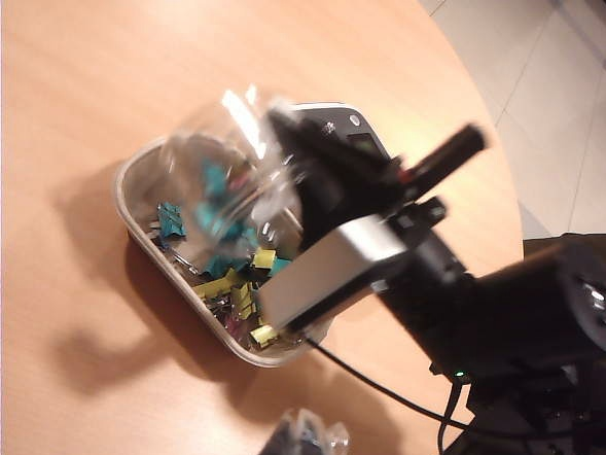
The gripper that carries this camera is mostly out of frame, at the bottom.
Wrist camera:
Query: How much does the wrist need to advance for the fingertips to be even with the clips at pixel (238,289)?
Result: 230mm
Query: Would lining up on the clips at pixel (238,289) mean heading right?
Result: no
